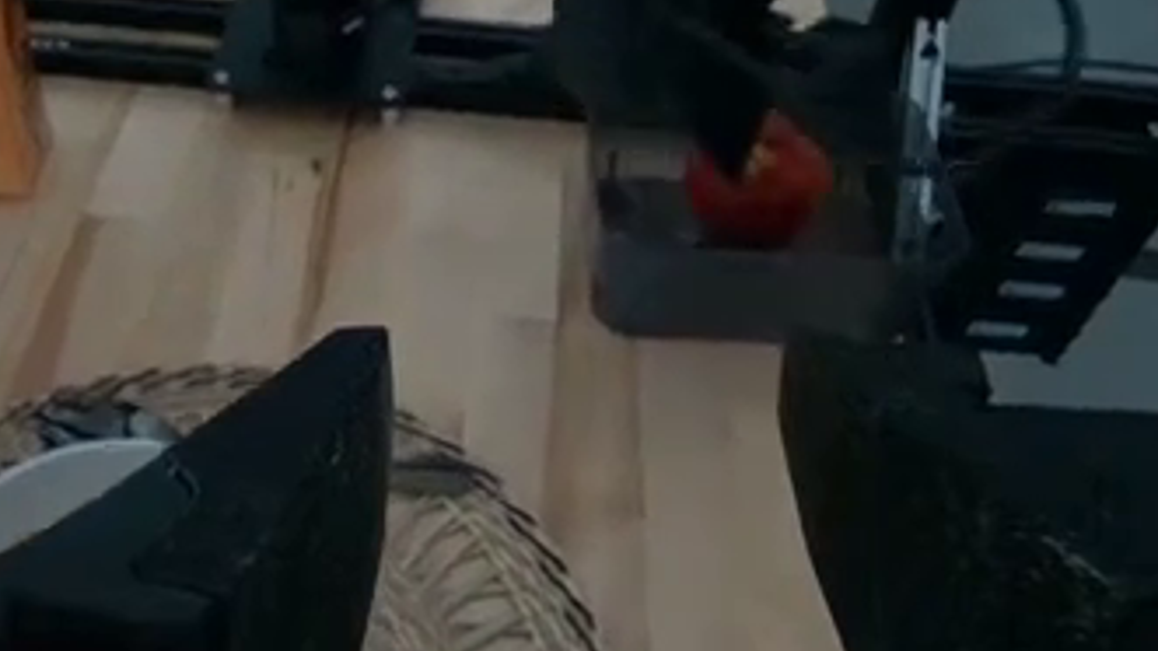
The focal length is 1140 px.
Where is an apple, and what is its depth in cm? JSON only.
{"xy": [760, 183], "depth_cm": 60.4}
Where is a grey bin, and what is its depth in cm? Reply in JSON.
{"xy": [743, 267], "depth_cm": 59.8}
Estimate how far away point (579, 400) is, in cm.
60.2
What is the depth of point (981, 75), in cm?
76.1
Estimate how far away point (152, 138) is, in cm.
71.5
